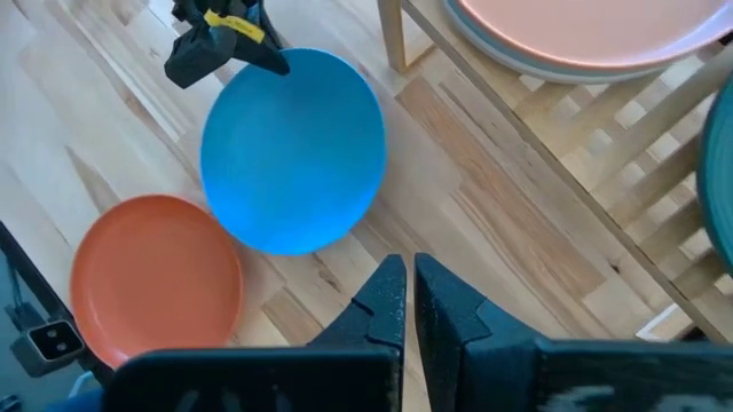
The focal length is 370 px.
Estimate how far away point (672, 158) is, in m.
0.212
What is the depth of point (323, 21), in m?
0.418
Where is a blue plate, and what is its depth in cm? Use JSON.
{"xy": [296, 149], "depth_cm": 37.8}
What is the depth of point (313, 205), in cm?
36.9
